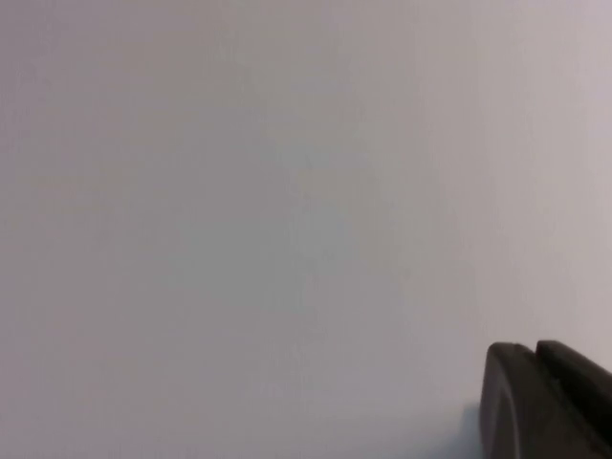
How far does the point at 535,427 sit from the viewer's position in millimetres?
82

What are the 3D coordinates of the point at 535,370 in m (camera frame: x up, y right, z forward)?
(-0.023, 0.038, 0.098)

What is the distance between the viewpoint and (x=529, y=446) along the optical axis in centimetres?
7.8

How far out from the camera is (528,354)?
0.106 metres

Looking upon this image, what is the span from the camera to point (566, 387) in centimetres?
9.4

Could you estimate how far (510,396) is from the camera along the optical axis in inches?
3.77

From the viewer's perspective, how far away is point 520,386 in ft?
0.308

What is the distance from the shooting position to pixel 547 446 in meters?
0.077

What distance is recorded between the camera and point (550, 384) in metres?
0.094

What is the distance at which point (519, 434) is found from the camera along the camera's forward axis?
3.31 inches
